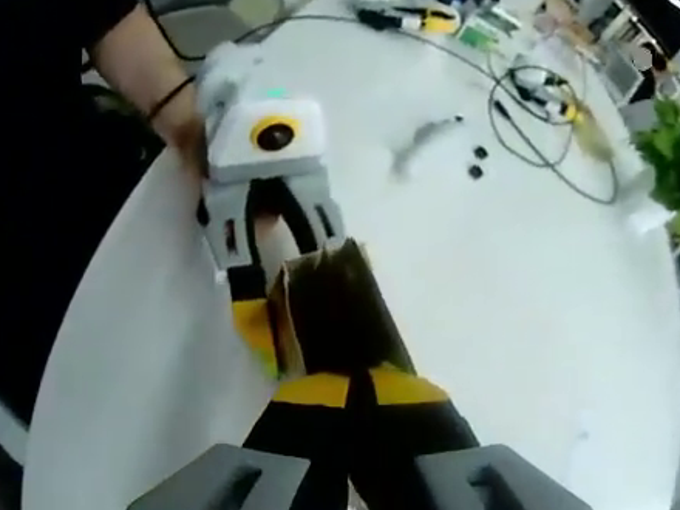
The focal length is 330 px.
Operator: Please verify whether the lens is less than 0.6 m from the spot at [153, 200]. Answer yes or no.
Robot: yes
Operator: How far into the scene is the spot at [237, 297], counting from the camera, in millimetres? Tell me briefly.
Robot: From the viewpoint of this photo, the spot at [237, 297] is 186 mm away.
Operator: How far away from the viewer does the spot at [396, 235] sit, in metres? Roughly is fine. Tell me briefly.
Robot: The depth of the spot at [396, 235] is 0.33 m.
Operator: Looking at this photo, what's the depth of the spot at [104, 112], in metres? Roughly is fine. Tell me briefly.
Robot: Along the camera's viewing axis, the spot at [104, 112] is 0.37 m out.
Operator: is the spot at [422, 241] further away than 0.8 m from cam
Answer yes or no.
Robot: no
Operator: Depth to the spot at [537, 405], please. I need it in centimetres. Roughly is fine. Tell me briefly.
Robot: The range from the camera to the spot at [537, 405] is 31 cm.
